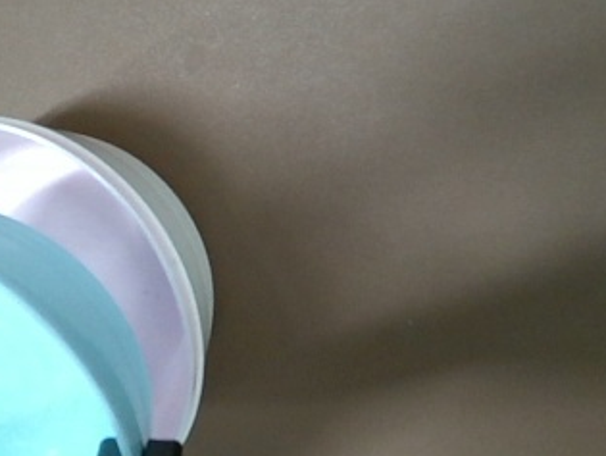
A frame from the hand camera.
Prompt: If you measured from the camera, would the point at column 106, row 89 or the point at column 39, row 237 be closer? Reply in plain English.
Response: The point at column 39, row 237 is closer.

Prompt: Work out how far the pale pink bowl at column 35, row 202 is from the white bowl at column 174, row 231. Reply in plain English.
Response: Roughly 5.3 cm in a straight line.

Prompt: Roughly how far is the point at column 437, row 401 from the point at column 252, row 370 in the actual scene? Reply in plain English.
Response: I get 5.7 cm.

